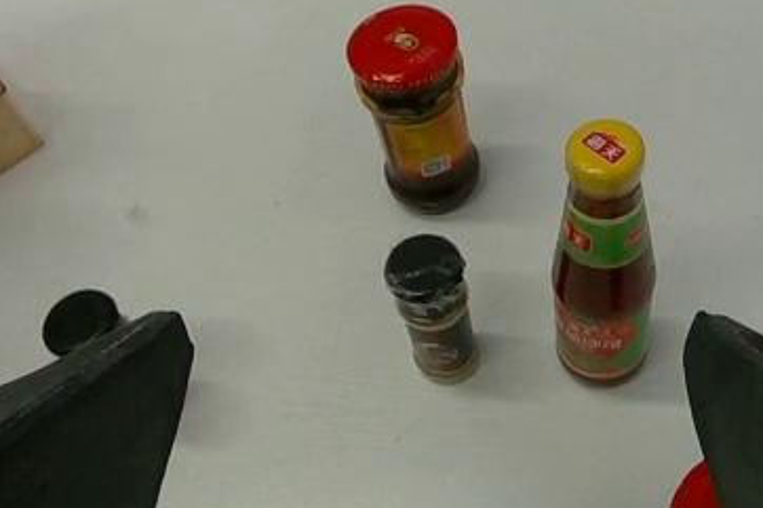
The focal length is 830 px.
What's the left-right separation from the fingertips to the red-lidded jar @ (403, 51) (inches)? Left by 0.7 in
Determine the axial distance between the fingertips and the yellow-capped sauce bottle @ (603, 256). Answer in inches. 6.0 in
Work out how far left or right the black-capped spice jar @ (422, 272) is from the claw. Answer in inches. Left by 0.2 in
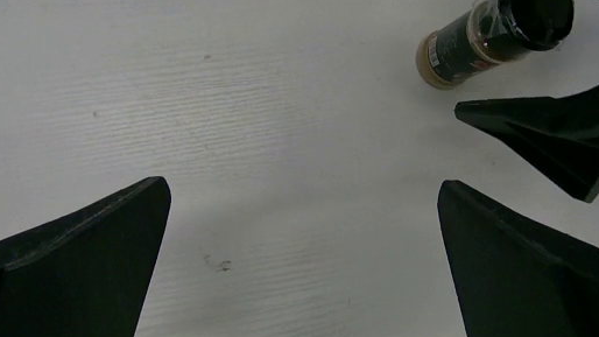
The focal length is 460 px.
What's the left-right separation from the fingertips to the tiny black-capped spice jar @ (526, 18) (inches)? Right by 4.0 in
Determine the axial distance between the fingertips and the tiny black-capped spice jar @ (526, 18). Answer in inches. 3.8 in
